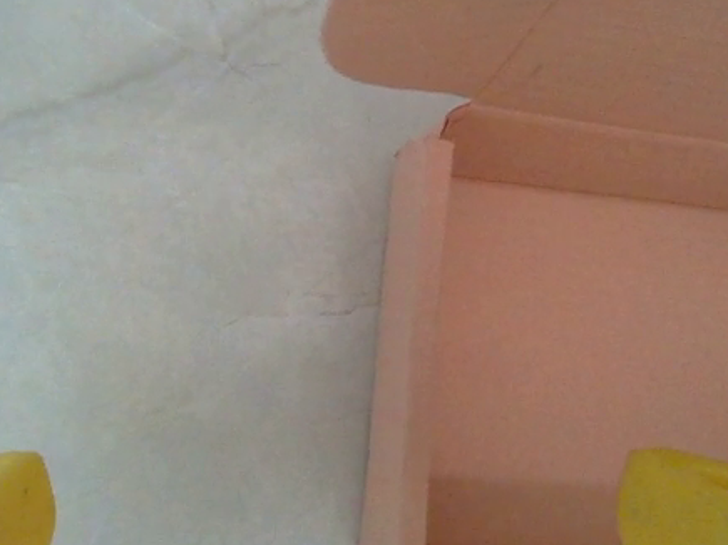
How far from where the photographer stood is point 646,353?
0.187 metres

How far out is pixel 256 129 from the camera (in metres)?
0.165

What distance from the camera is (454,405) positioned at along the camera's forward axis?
176mm

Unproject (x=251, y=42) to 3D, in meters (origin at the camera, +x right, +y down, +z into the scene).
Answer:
(-0.029, -0.059, 0.165)

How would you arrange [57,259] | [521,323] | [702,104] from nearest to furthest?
[702,104] → [57,259] → [521,323]

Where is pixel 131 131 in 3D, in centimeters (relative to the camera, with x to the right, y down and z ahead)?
(-5.8, -3.5, 15.9)

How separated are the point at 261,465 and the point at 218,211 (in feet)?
0.212

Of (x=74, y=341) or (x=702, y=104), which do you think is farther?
(x=74, y=341)

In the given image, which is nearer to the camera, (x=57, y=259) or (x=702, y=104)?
(x=702, y=104)

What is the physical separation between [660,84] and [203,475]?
0.132 metres

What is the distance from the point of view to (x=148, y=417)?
160 millimetres

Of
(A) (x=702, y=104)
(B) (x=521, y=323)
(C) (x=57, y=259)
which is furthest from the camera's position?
(B) (x=521, y=323)

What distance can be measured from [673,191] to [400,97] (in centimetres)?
7.7

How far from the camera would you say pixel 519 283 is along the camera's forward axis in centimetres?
18.0

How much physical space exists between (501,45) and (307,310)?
0.088m

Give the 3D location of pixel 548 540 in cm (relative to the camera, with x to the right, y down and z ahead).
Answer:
(4.9, 7.1, 18.1)

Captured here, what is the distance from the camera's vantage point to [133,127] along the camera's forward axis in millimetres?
159

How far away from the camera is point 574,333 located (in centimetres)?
18.3

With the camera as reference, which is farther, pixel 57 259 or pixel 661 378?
pixel 661 378

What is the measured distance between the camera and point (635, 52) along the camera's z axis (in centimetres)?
10.3

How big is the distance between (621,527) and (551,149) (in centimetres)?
8.2

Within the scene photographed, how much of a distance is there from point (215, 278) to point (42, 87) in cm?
6.3

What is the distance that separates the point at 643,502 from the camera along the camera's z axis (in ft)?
0.300
